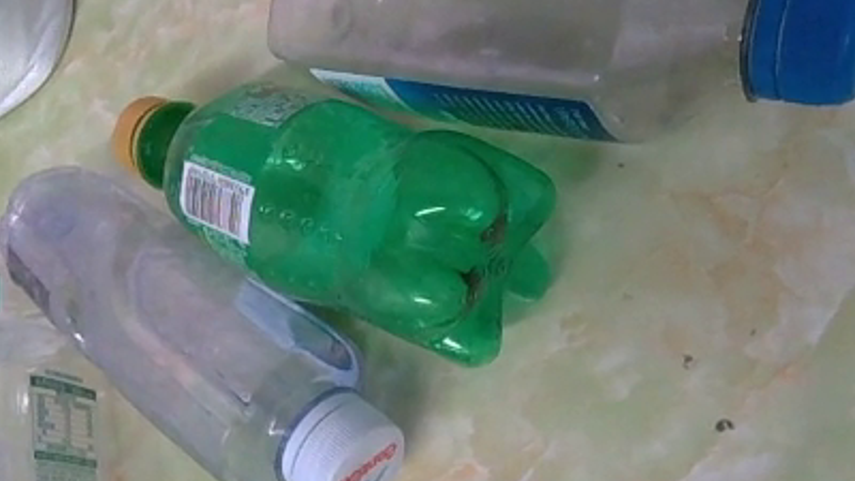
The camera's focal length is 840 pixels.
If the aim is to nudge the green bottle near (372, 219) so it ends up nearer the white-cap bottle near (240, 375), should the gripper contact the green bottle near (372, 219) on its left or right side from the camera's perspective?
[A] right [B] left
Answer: A
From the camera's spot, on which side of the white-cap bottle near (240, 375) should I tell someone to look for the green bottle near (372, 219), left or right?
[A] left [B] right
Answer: B
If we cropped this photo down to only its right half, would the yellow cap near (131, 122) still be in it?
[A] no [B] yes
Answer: A
